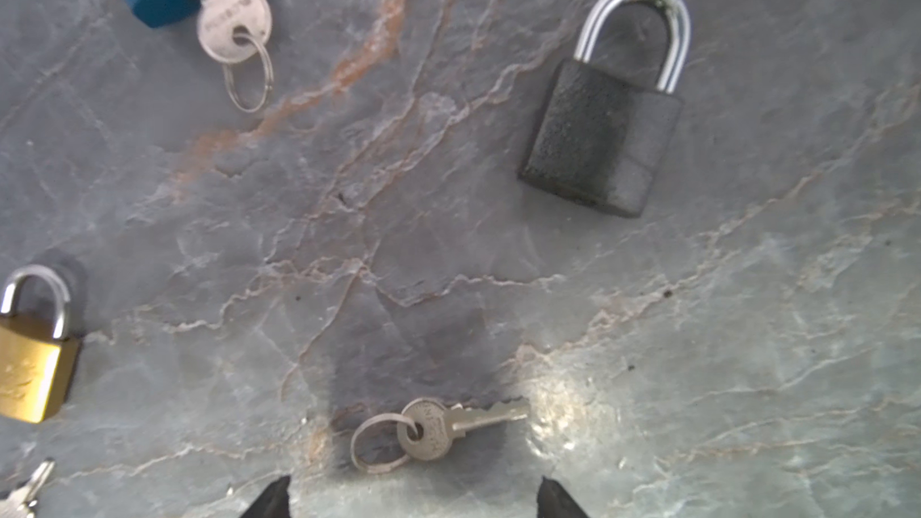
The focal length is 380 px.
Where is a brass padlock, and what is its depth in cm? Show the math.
Position in the image: (24, 348)
Edge pixels: (7, 416), (46, 266)
Span in the image = √((46 − 7)² + (416 − 266)²) = 155 px
True span ≈ 4.3 cm
Depth = focal length × true span / span in the image = 380 × 4.3 / 155 = 10.5 cm
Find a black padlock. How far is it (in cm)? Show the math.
Position in the image: (606, 123)
Edge pixels: (557, 69), (679, 114)
Span in the image = √((679 − 557)² + (114 − 69)²) = 130 px
True span ≈ 3.1 cm
Depth = focal length × true span / span in the image = 380 × 3.1 / 130 = 9.1 cm
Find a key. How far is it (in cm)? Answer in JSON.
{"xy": [444, 424], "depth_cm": 11.5}
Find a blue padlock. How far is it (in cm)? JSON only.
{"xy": [160, 1], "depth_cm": 9.7}
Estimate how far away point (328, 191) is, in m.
0.110
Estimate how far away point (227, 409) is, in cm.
11.9
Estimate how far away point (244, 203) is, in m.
0.112
